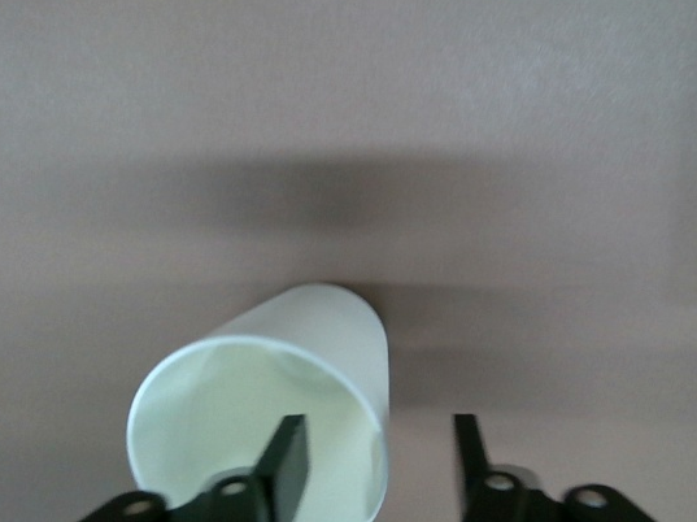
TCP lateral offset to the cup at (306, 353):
Left: 18 millimetres.
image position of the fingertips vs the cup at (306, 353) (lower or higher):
Lower.
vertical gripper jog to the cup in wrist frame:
Up: 35 millimetres.
